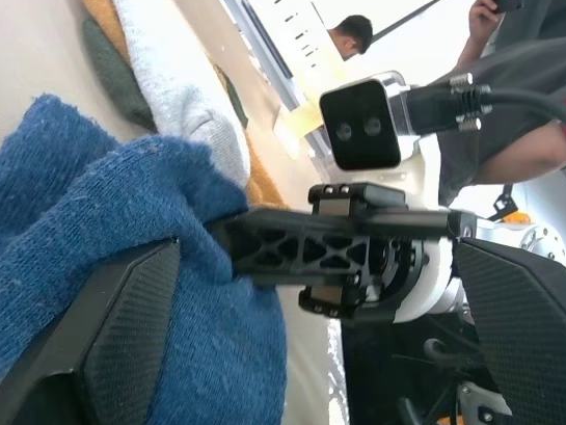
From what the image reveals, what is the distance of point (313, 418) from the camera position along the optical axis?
0.206m

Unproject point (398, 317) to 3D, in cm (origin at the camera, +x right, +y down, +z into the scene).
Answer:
(5.3, 4.8, 18.7)

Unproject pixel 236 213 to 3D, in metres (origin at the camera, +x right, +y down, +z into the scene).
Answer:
(-0.016, 0.000, 0.138)

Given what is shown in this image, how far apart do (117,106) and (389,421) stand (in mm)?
861

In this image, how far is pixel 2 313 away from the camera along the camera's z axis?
7.1 cm

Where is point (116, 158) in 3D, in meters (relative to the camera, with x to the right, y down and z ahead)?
(-0.035, -0.011, 0.087)

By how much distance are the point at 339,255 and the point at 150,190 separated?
7.3 centimetres

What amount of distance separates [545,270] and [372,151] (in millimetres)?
110

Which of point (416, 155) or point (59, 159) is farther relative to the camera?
point (416, 155)

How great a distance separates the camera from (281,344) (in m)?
0.132

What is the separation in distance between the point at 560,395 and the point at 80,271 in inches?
3.32

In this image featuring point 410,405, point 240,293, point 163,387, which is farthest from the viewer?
point 410,405

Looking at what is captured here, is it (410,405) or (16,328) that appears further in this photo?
(410,405)

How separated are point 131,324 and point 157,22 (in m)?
0.176

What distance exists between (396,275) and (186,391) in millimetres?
107

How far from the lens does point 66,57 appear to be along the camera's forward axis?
0.553 feet

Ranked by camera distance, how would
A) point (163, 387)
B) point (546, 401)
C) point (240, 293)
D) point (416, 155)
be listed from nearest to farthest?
point (546, 401)
point (163, 387)
point (240, 293)
point (416, 155)

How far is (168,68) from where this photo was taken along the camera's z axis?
0.626 feet

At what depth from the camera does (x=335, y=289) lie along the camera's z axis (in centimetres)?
15.5

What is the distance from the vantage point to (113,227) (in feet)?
0.270

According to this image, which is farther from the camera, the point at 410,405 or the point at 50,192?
the point at 410,405

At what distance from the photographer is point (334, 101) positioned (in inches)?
6.93

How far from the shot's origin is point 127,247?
3.37 inches
